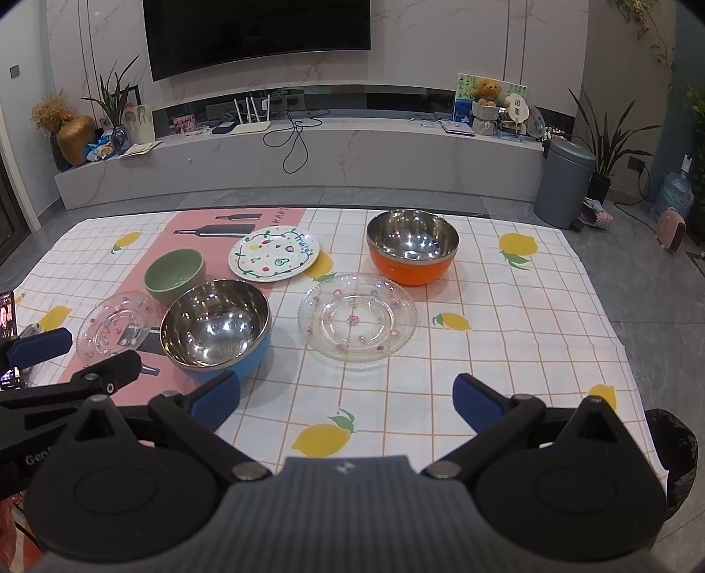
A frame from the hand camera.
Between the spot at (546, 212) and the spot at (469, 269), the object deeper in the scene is the spot at (546, 212).
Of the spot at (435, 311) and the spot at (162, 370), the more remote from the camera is the spot at (435, 311).
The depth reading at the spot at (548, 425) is 76 millimeters.
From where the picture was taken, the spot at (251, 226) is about 593 millimeters away.
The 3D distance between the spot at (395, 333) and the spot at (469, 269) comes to 185 millimeters.
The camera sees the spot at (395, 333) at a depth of 403 millimeters.
